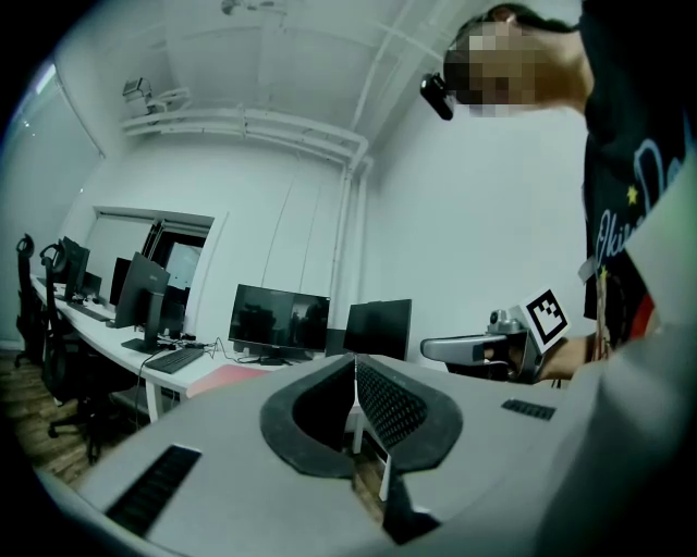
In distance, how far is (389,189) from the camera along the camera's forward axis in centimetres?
162.8

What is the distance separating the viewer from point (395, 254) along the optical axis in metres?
1.31

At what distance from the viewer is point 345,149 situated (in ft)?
4.87

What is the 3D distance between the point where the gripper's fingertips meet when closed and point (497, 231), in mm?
877

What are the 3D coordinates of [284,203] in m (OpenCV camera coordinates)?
(-0.627, -0.694, 1.415)

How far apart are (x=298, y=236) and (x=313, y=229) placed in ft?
0.50

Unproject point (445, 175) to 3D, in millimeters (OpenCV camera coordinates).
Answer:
(652, -703, 937)

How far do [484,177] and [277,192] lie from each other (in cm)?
165.6

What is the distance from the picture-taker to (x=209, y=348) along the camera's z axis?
0.84 metres

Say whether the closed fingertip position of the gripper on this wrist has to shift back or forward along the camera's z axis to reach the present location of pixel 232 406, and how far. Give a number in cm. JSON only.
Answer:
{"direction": "back", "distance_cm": 6.5}

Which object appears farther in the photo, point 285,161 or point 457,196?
point 285,161

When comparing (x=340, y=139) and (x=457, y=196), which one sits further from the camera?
(x=340, y=139)

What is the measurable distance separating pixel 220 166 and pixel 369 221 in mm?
1737

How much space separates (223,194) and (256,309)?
3.978ft

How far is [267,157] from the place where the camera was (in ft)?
4.88

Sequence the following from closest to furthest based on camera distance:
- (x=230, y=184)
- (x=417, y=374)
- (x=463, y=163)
(x=417, y=374) < (x=463, y=163) < (x=230, y=184)

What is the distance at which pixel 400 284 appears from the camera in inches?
46.84

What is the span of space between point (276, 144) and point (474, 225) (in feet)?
7.33

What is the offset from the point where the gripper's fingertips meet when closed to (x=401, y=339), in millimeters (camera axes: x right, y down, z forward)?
(213, 225, 575)

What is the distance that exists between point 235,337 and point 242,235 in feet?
2.75

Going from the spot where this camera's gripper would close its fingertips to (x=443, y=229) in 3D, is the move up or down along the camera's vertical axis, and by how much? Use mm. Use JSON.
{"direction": "up", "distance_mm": 350}

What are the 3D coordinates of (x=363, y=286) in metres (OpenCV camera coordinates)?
(0.104, 0.083, 1.430)

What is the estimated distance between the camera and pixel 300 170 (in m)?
1.57

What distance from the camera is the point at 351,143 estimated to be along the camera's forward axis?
158.2 cm

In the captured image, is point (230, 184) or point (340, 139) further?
point (340, 139)

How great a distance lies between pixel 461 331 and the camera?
688 millimetres

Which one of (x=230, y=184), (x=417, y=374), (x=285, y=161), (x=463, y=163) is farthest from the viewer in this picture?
(x=285, y=161)
